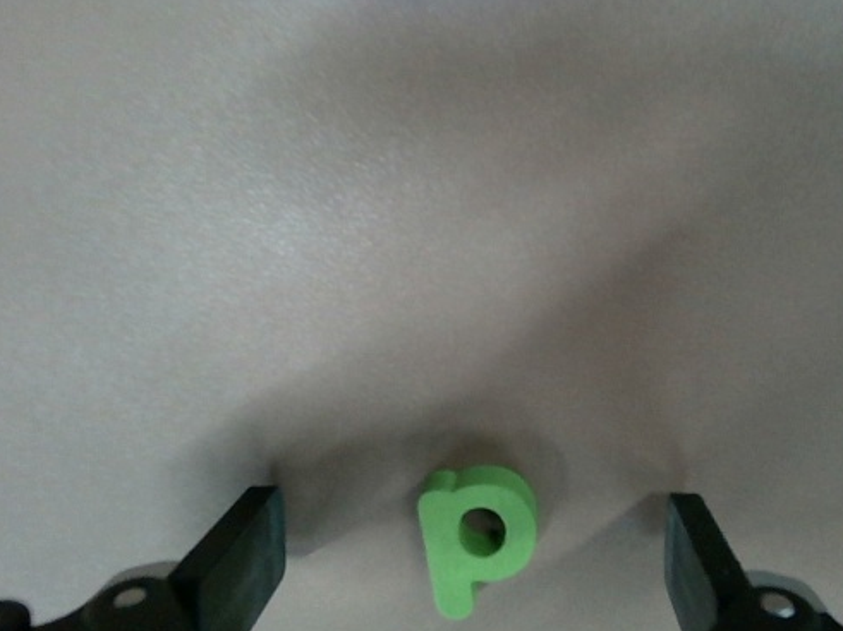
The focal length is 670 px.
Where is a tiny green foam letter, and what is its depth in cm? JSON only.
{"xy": [467, 558], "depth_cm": 14.3}
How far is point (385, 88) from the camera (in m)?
0.13
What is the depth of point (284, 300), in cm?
14.0
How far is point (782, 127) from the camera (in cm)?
13.1
